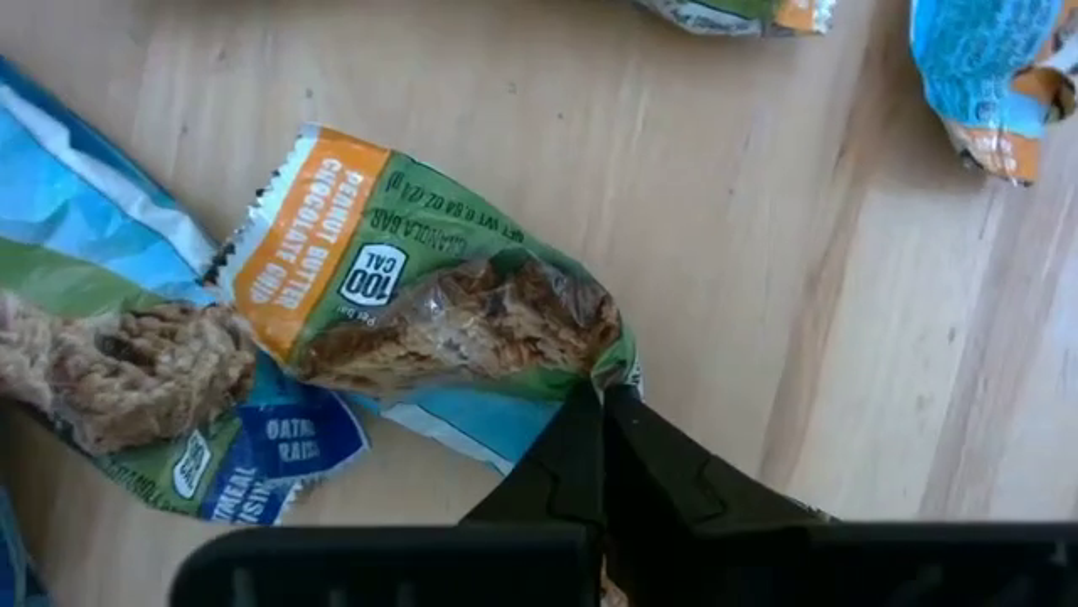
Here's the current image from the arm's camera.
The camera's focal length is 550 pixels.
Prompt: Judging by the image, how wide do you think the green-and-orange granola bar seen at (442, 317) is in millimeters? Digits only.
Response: 39

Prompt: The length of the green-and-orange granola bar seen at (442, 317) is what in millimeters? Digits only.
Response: 59

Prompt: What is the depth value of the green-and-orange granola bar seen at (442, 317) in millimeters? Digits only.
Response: 88

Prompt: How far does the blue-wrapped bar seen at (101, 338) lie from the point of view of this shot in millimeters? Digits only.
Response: 84

